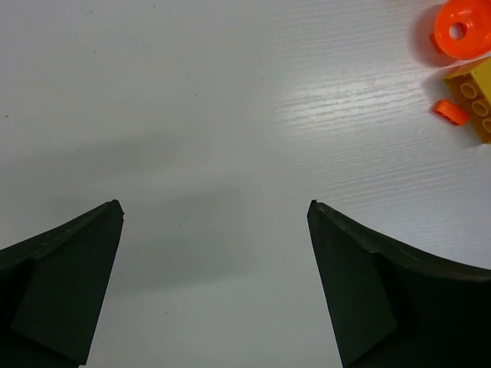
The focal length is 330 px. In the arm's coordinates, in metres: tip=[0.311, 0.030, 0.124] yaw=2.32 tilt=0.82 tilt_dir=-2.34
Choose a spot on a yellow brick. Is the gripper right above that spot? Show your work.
Yellow brick: pixel (476, 94)
Spot straight below the gripper: (226, 184)
Gap right in the picture ≈ 0.183 m
Gap up in the picture ≈ 0.069 m
Picture right, in the arm's axes = (cos(yaw), sin(yaw)) = (cos(2.32), sin(2.32)) = (-0.681, 0.732)
Picture up, in the arm's axes = (-sin(yaw), cos(yaw)) = (-0.732, -0.681)
Move = gap right · picture right + gap up · picture up = 0.183 · (-0.681, 0.732) + 0.069 · (-0.732, -0.681) = (-0.175, 0.087) m
Goal = tip + move = (0.311, 0.030) + (-0.175, 0.087) = (0.136, 0.117) m
Length of the move = √((-0.175)² + 0.087²) = 0.195 m
Lined up (within 0.02 m)? 0.195 ≥ 0.02, so no
